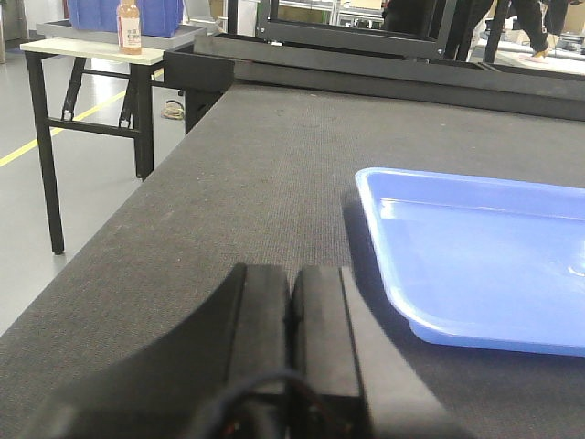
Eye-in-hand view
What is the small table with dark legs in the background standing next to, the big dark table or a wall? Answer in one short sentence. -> It is standing next to the big dark table.
how much farther is the point at [329, 230] compared to the point at [90, 279]
In inches, please. Return JSON. -> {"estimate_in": 4.1}
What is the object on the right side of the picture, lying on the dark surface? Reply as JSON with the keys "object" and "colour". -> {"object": "tray", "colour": "light blue"}
Give me the direct distance from the bottle at [129, 26] to the point at [90, 279]. In inches, please. Return JSON. -> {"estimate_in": 43.4}
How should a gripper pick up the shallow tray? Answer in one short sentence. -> Grip it firmly by its raised rim and keep it level as you lift.
